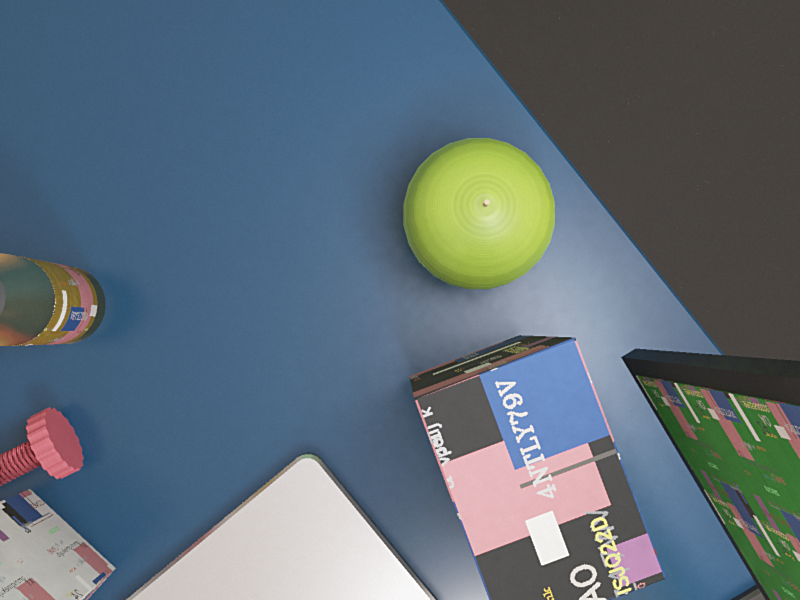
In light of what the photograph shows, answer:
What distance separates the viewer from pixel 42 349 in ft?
1.75

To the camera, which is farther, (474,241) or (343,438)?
(343,438)

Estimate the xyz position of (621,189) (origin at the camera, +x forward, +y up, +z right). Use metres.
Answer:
(1.411, 0.169, 0.339)

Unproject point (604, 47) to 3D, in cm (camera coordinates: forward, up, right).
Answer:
(141.9, 38.9, 31.5)

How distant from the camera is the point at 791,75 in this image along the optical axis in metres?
1.42

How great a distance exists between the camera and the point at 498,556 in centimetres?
36.1

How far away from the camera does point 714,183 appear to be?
1.41m

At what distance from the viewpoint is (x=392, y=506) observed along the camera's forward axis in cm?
53.0

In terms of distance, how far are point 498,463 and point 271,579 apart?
212 mm

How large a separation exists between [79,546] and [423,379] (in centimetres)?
22.4

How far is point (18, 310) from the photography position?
42.7 centimetres

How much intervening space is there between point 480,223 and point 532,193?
0.105ft

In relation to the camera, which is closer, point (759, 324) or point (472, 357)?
point (472, 357)

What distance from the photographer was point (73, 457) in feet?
1.68

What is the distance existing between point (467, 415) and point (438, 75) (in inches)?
9.82

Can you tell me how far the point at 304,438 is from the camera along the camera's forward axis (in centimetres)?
53.2

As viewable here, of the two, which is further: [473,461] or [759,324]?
[759,324]

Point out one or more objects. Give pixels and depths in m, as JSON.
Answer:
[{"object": "box", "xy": [536, 473], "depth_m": 0.362}]
